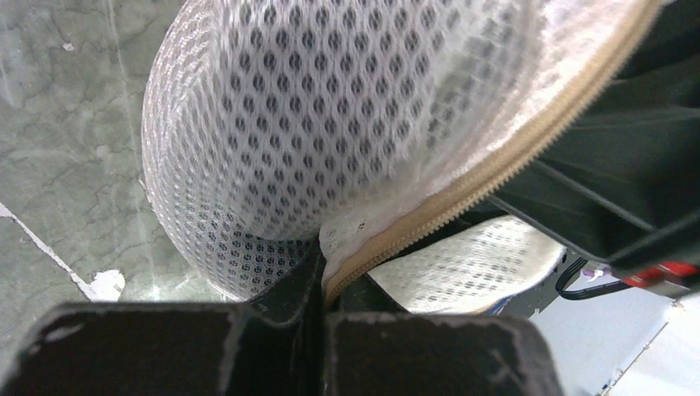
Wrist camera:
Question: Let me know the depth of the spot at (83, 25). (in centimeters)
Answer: 10.6

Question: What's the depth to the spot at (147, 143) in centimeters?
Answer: 11.9

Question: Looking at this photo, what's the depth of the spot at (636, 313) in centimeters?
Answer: 56.0

